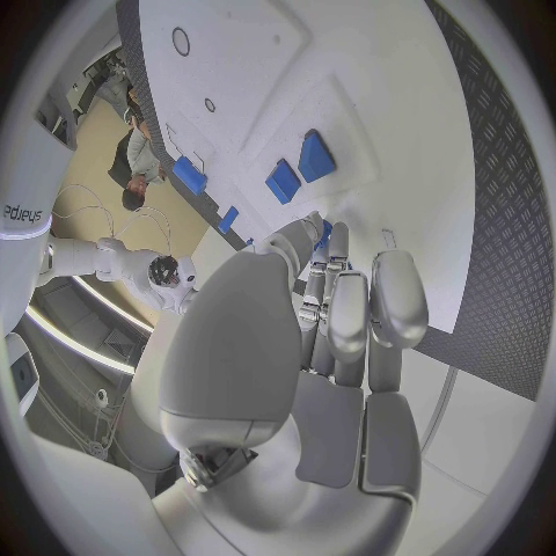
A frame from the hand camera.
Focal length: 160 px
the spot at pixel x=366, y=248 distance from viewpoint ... 13 cm
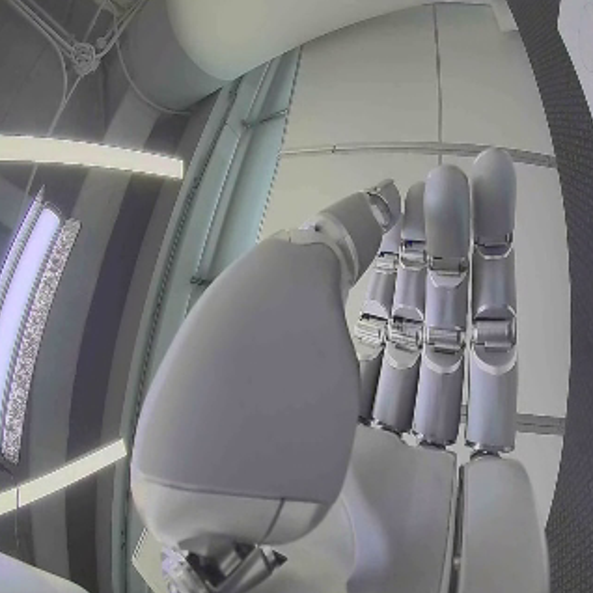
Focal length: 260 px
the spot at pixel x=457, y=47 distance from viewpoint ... 97 cm
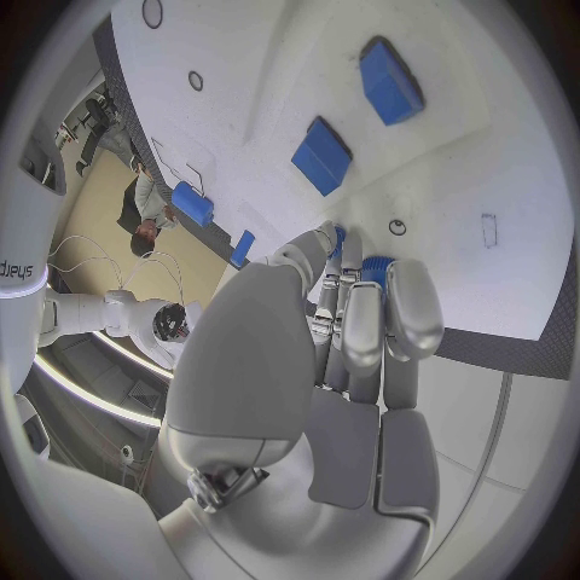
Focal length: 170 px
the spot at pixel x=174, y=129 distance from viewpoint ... 10 cm
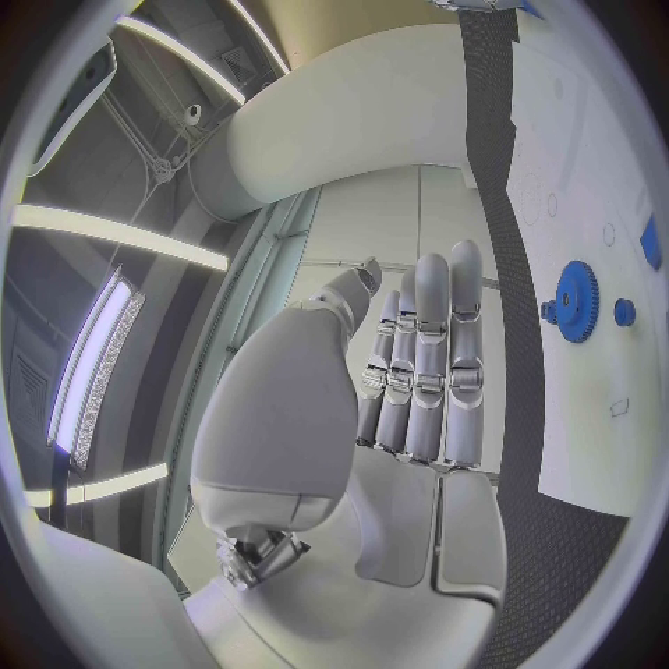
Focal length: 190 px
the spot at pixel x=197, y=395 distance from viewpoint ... 126 cm
